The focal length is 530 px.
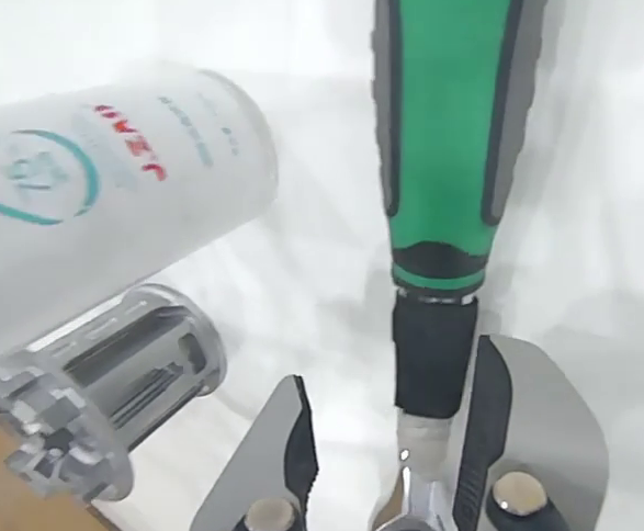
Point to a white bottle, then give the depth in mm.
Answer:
(42,198), 95 mm

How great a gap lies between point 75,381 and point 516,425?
0.387 ft

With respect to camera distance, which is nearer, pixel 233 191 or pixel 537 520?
pixel 537 520

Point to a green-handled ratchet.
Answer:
[460,52]

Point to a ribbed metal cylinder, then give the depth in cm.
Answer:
[109,391], 15.6 cm

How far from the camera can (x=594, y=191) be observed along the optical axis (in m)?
0.106

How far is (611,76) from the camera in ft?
0.319

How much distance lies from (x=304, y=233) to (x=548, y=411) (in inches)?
3.29

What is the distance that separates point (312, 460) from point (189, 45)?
0.106 metres

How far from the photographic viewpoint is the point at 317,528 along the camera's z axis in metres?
0.213

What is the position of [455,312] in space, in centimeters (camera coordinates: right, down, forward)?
(2.8, 1.1, 11.1)

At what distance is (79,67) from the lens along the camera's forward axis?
169 millimetres

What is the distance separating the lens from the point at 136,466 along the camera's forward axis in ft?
0.882

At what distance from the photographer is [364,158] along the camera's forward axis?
0.434 ft

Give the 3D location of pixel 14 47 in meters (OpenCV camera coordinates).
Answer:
(-0.091, -0.064, 0.180)

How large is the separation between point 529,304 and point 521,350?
19 mm

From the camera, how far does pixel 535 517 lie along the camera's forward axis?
2.85 inches

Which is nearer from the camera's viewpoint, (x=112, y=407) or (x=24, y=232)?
(x=24, y=232)

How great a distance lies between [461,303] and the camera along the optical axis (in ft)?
0.362

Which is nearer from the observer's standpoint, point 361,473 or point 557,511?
point 557,511
